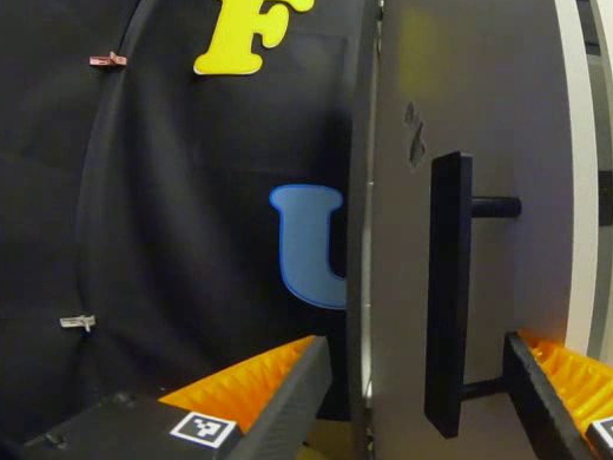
I need to know which is nearer the camera, the spot at (104, 208) or the spot at (532, 76).
A. the spot at (532, 76)
B. the spot at (104, 208)
A.
depth of the spot at (196, 43)
A. 34.5 in
B. 73.0 in
C. 7.7 in
D. 16.3 in
A.
What's the range from the camera to the spot at (350, 81)?
A. 84.9 in
B. 53.5 in
C. 33.7 in
C.
In this image, is the spot at (116, 39) over 20 in away from the camera?
A. No
B. Yes
B.
The spot at (439, 342) — depth?
A. 3.7 in
B. 6.0 in
B.
How far is the spot at (532, 76) away from the spot at (350, 81)?
A. 31.5 in
B. 78.2 in
C. 123.3 in
D. 49.6 in
A.
I need to know if the spot at (520, 218) is closer than 11 in to the camera.
A. Yes
B. No
A.
Please determine how far apart the spot at (116, 39) and the spot at (196, 43) are.
A. 5.6 in
B. 16.9 in
C. 9.7 in
C.
